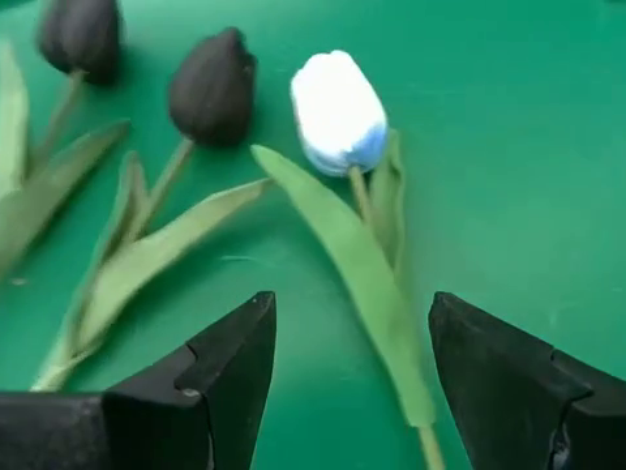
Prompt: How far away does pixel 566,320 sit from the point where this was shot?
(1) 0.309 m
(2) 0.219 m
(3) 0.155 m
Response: (3)

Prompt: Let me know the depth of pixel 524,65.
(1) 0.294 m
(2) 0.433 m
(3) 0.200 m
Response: (3)

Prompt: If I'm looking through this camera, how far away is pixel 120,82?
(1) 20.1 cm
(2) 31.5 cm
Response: (1)

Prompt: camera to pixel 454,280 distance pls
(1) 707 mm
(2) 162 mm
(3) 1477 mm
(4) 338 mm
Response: (2)

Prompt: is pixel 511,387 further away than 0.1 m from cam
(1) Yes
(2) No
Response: (2)

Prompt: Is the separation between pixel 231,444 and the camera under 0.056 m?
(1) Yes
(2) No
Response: (2)

